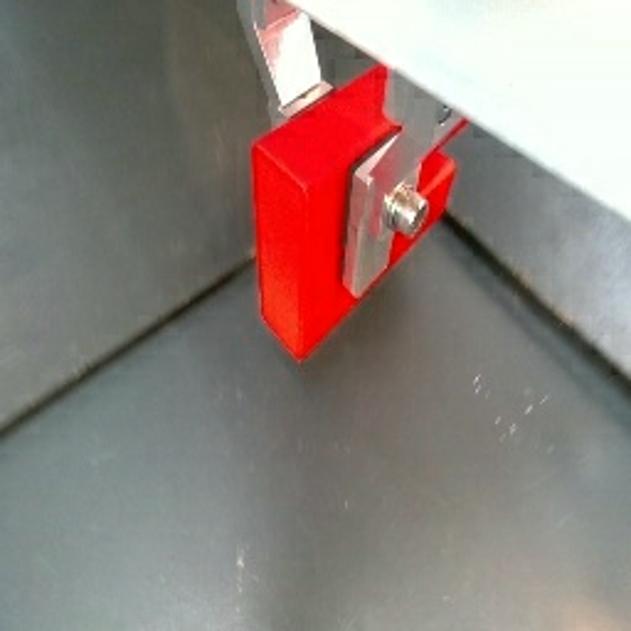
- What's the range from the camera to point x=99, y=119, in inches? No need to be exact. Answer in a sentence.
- Point x=99, y=119 is at a depth of 6 inches.
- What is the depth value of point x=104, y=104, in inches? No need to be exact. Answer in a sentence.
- The distance from the camera to point x=104, y=104 is 6 inches.
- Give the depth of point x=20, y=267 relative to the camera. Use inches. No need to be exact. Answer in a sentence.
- In this image, the depth of point x=20, y=267 is roughly 6 inches.
